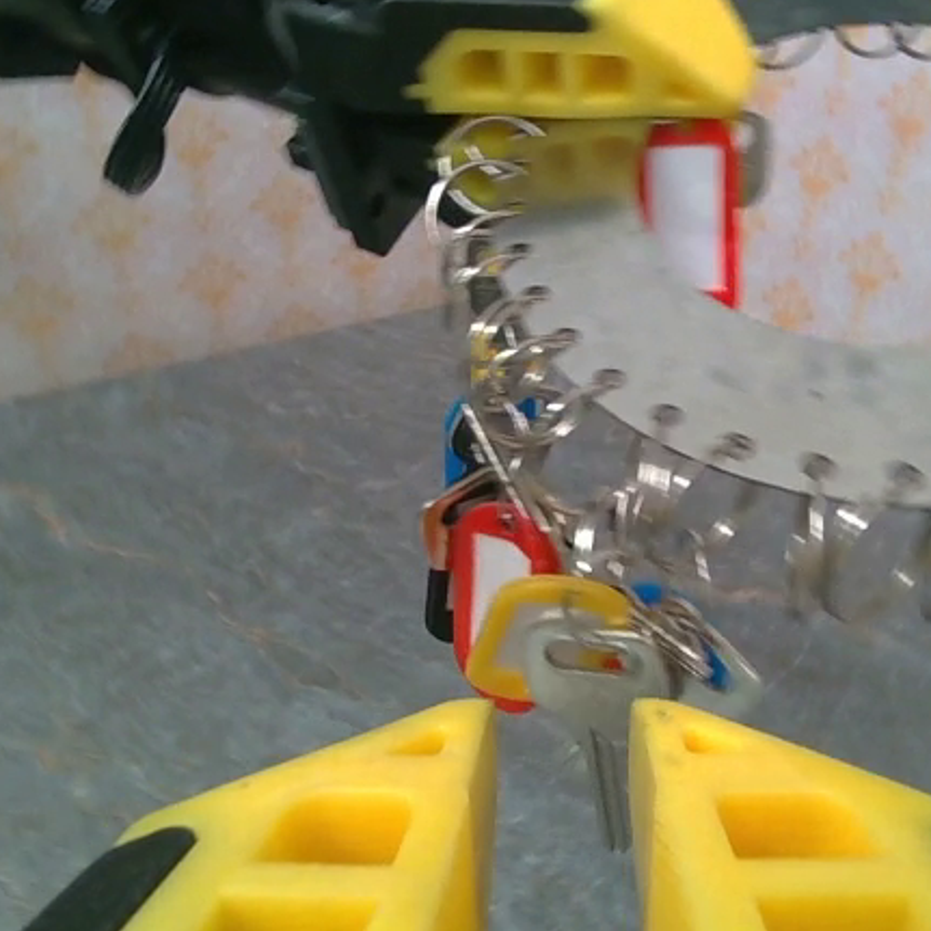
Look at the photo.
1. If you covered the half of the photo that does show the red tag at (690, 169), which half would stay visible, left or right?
Left
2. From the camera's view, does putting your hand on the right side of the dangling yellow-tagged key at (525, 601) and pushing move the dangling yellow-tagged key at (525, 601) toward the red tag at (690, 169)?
No
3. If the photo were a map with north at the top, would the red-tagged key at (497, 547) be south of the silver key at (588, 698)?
No
